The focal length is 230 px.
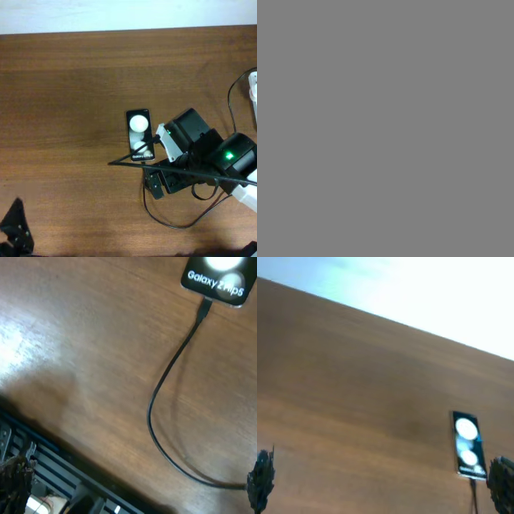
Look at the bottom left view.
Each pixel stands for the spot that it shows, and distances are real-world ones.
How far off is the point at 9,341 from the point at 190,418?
284 millimetres

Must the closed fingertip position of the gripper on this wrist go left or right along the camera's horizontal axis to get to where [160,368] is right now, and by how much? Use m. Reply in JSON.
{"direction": "right", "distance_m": 0.033}

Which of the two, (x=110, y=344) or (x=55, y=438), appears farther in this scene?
(x=55, y=438)

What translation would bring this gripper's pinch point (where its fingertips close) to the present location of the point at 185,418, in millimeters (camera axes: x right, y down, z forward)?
(63, 5, 181)

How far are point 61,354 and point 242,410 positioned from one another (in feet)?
0.790

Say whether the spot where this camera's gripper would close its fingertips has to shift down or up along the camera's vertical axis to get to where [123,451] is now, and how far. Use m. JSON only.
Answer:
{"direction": "down", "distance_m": 0.055}

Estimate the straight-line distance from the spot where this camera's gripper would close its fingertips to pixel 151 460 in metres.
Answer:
0.219

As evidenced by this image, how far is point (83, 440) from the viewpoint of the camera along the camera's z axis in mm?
338

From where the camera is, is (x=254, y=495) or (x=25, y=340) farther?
(x=25, y=340)

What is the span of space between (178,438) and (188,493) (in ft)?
0.247

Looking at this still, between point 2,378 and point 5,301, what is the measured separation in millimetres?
117

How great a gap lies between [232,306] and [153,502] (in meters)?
0.266

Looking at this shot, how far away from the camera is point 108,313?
28.8cm

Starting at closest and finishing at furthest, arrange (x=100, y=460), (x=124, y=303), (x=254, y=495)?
(x=254, y=495) < (x=124, y=303) < (x=100, y=460)

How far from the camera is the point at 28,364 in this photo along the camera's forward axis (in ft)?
1.145

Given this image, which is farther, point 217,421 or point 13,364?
point 13,364

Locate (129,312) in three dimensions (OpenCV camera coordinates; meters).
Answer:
(0.002, -0.088, 0.278)

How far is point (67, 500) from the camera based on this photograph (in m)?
0.353

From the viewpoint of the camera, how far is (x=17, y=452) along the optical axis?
360 mm

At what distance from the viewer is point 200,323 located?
250 mm

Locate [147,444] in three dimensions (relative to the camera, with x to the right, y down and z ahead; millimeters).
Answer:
(25, 77, 301)

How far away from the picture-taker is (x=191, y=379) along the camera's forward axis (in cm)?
26.4

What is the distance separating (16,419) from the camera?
1.209 feet

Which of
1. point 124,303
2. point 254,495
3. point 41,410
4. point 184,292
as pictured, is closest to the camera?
point 254,495

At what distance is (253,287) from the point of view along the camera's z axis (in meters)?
0.224

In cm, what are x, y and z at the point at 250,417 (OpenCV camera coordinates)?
(13.5, 3.5, 24.8)

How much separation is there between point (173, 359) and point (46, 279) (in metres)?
0.201
